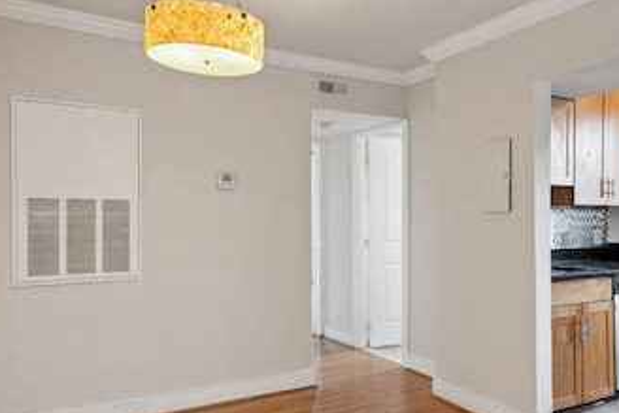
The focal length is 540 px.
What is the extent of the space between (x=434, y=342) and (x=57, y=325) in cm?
268

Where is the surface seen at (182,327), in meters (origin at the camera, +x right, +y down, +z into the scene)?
(-0.86, 0.84, 3.85)

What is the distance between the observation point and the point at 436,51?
12.8ft

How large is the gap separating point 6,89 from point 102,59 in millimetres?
581

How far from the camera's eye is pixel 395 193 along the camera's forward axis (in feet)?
18.3

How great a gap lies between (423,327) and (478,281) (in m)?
1.12

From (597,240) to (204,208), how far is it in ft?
11.5

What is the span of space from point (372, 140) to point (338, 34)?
6.22ft

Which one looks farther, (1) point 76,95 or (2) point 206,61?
(1) point 76,95

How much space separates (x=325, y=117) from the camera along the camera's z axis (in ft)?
16.0

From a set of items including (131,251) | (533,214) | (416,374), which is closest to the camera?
(533,214)

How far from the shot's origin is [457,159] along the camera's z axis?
12.4 feet

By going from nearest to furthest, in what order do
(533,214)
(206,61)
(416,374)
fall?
(206,61) → (533,214) → (416,374)

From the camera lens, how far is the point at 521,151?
3.24 m

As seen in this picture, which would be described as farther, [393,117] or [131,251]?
[393,117]

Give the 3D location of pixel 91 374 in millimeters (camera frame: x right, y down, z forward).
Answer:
(-1368, 1075, 3609)

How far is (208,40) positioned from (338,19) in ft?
5.16

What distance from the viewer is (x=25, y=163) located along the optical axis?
3.45m

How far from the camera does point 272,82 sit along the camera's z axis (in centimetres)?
418

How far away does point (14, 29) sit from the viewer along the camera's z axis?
11.3ft

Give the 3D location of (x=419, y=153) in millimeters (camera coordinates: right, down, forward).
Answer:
(966, -455, 4580)

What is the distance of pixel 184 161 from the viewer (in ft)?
12.7
